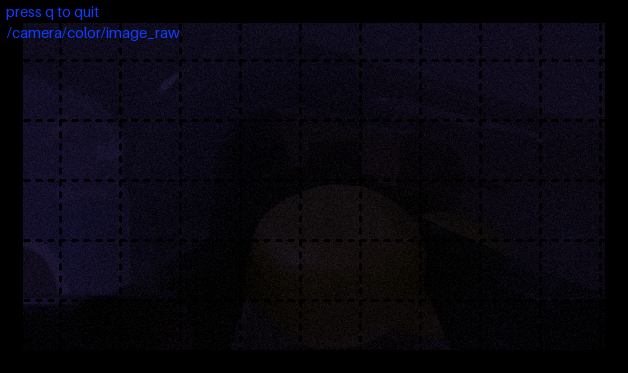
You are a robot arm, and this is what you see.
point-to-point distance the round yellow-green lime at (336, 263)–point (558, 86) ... 16.8cm
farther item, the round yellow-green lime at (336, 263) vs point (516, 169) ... point (516, 169)
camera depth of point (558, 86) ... 15.7cm
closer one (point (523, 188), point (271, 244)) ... point (271, 244)
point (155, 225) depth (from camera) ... 11.9cm
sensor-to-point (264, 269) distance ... 8.0cm
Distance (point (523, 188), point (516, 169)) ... 1.3cm
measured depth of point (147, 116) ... 10.9cm
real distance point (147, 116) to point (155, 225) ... 4.3cm
